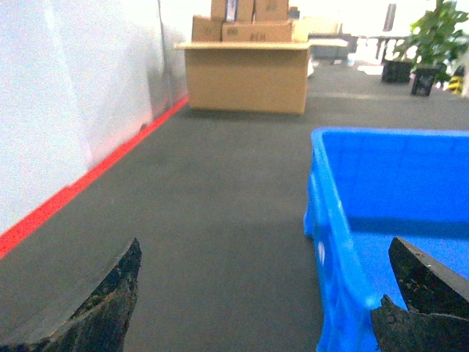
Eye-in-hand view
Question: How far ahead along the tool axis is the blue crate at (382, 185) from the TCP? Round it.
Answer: 34 cm

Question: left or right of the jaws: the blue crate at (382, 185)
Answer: Right

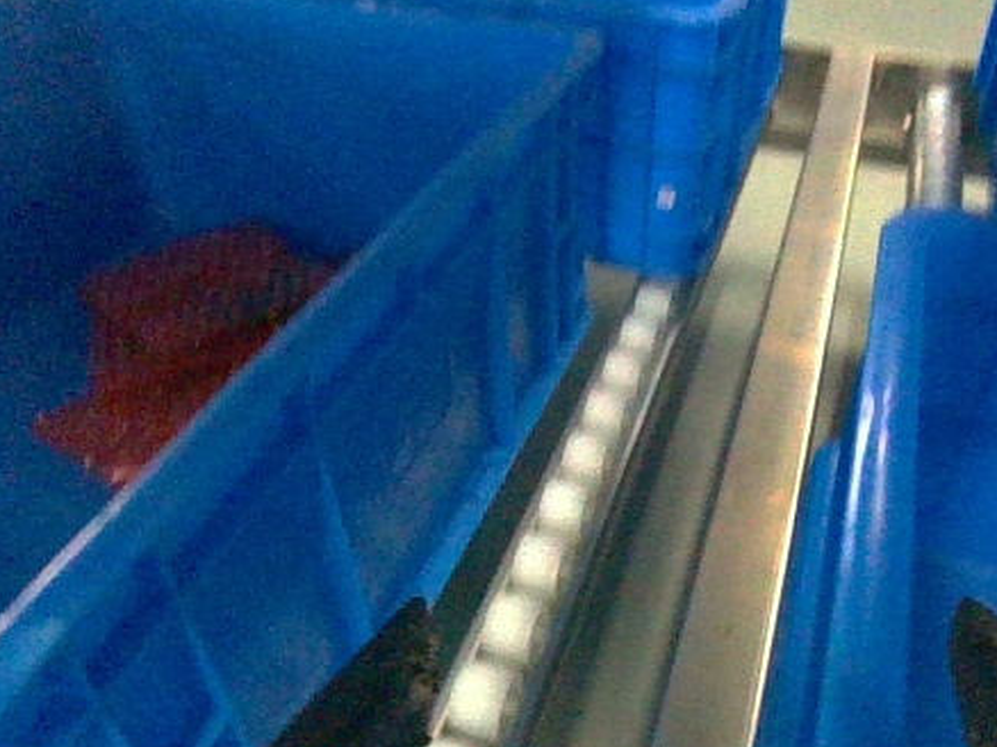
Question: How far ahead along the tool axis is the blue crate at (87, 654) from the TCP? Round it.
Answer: 7 cm

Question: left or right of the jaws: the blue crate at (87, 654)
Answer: Left

